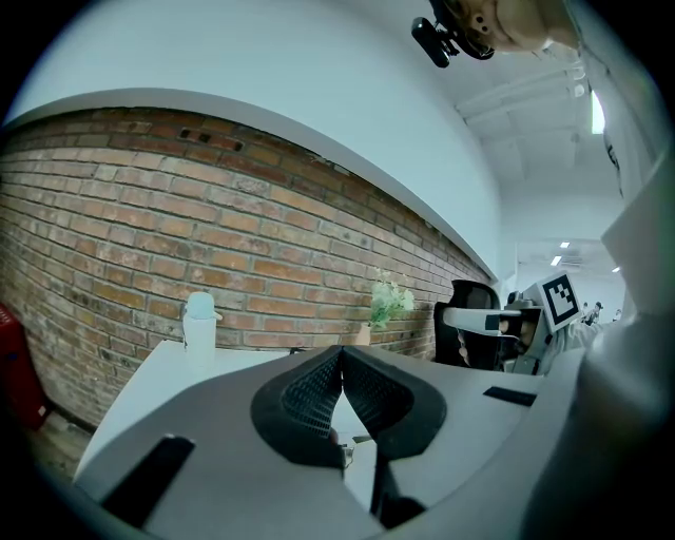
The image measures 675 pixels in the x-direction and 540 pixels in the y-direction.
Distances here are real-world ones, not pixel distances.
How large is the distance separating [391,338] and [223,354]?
73.3cm

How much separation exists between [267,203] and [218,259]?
0.22 m

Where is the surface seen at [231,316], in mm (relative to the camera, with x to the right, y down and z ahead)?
(-319, 144, 411)

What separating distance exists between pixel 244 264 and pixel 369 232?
477mm

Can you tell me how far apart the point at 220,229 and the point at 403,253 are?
0.75 m

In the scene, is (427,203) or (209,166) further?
(427,203)

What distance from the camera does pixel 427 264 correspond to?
34.39 inches

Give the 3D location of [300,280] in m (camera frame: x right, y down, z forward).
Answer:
(-0.127, 0.037, 0.512)

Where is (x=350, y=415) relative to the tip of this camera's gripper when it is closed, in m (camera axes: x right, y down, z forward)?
(0.018, 0.269, 0.167)

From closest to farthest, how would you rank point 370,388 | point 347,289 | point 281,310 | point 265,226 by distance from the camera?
point 370,388 < point 265,226 < point 281,310 < point 347,289

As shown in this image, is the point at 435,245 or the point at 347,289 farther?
the point at 435,245

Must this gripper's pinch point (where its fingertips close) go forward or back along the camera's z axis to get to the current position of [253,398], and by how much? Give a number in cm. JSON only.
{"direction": "back", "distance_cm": 6.5}

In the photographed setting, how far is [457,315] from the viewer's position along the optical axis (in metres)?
0.18

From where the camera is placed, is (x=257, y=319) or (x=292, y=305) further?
(x=292, y=305)

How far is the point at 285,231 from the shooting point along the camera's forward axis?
0.48 metres

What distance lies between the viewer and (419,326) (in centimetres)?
88.4

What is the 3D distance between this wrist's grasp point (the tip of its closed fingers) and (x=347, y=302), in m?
0.51

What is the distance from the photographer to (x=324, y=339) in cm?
57.1

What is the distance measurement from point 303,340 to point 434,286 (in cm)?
84.9

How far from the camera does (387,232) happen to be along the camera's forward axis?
0.69 meters

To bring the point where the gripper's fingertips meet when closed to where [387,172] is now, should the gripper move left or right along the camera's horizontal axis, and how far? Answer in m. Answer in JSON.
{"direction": "right", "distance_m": 0.159}

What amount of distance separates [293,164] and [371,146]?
267mm

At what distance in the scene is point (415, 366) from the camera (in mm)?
66

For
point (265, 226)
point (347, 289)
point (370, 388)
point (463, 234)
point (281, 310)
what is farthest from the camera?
point (463, 234)

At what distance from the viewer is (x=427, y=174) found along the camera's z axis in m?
0.61

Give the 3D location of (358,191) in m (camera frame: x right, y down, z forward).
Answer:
(0.077, -0.310, 0.599)

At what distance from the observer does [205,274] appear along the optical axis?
0.37 metres
